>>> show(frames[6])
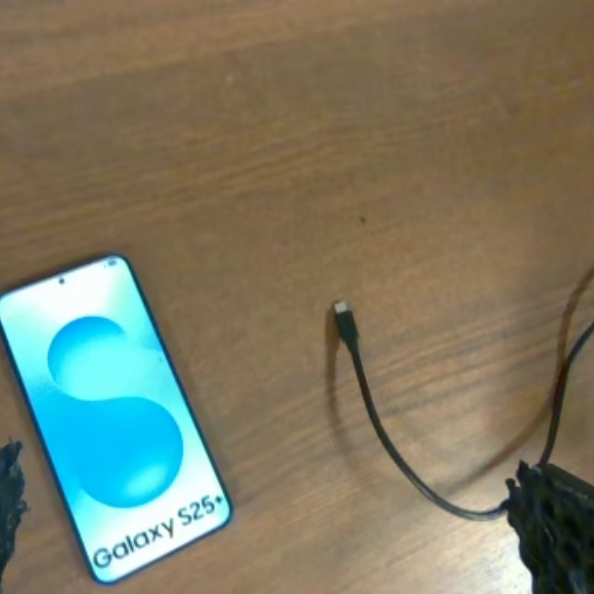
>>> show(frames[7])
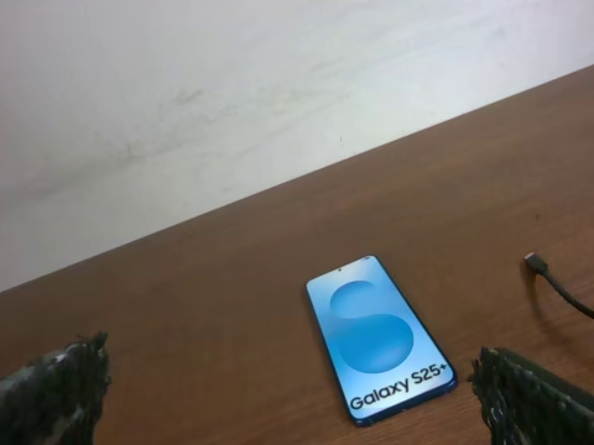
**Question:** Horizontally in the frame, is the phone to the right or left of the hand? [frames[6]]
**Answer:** left

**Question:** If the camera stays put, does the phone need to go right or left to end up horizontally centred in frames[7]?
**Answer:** left

